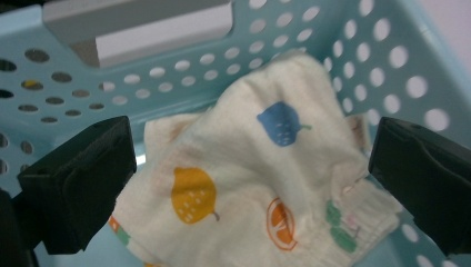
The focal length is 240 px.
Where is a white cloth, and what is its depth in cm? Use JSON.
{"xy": [261, 184], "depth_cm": 14.3}
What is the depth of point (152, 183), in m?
0.145
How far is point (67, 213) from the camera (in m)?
0.056
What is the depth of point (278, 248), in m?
0.132
